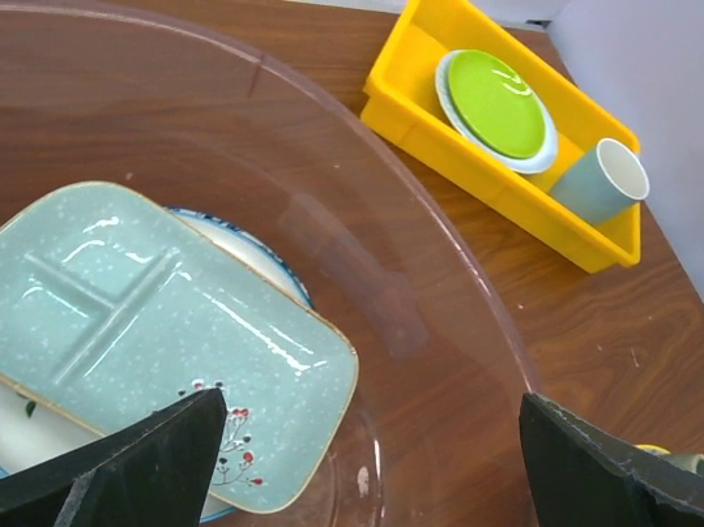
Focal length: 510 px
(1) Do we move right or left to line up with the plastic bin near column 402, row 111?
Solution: right
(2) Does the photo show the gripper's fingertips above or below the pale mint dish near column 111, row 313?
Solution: below
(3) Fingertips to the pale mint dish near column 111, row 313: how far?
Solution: 8.7 inches
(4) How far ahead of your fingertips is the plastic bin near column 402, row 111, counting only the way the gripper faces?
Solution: 16.0 inches
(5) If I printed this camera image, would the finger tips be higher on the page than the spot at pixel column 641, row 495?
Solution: yes
